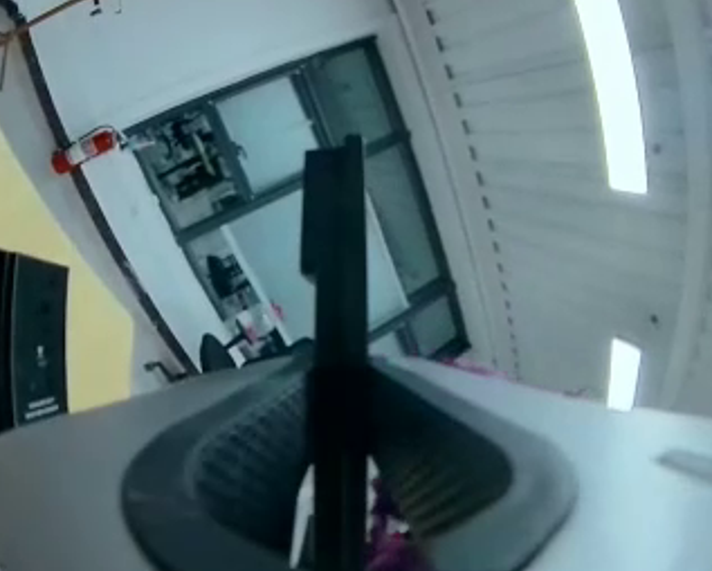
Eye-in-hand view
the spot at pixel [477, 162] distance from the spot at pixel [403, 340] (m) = 1.90
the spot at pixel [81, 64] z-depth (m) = 1.46
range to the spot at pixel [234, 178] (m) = 2.37
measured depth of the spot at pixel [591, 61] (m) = 1.05
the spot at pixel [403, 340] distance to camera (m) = 3.57
